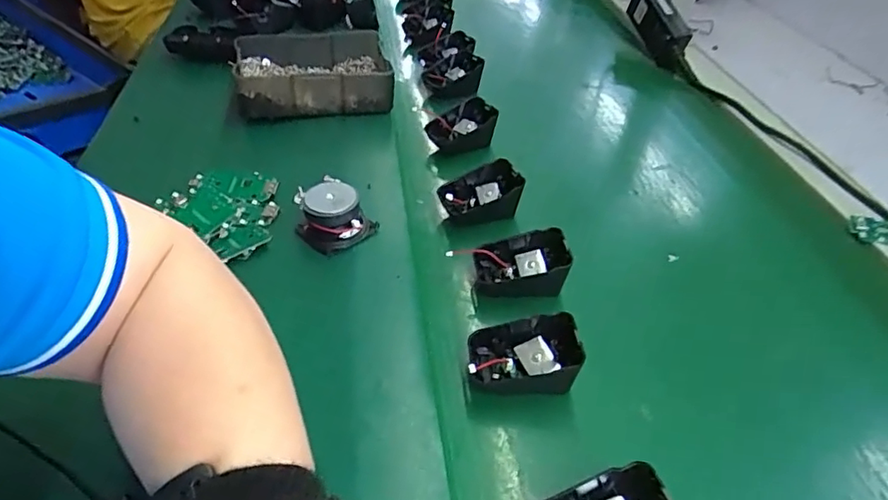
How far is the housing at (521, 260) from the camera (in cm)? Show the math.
Opposite edges: (473, 260), (573, 260)
True span ≈ 7.5 cm
Span in pixels = 573 − 473 = 100 px
Focal length ≈ 560 px
Depth = focal length × true span ÷ span in pixels = 560 × 7.5 ÷ 100 = 42.0 cm
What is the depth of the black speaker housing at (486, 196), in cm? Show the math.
Opposite edges: (445, 211), (525, 180)
True span ≈ 7.4 cm
Span in pixels = √((525 − 445)² + (211 − 180)²) = 86 px
Depth = focal length × true span ÷ span in pixels = 560 × 7.4 ÷ 86 = 48.2 cm
